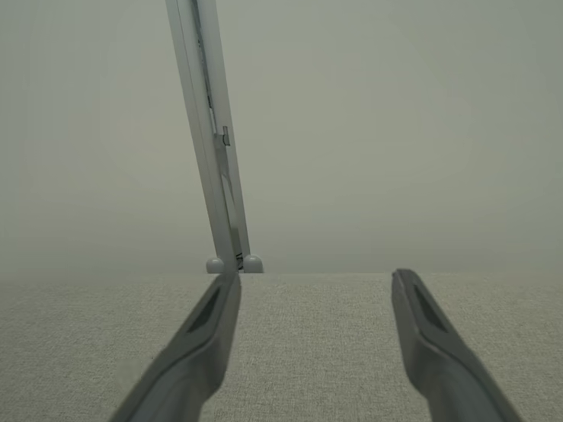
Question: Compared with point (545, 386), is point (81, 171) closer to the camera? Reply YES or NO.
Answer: NO

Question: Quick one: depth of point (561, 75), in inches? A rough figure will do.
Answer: 22 inches

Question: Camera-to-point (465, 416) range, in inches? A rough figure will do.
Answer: 2 inches

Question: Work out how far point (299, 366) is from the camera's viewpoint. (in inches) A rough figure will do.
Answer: 12 inches

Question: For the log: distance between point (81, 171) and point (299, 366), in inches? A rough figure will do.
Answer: 25 inches

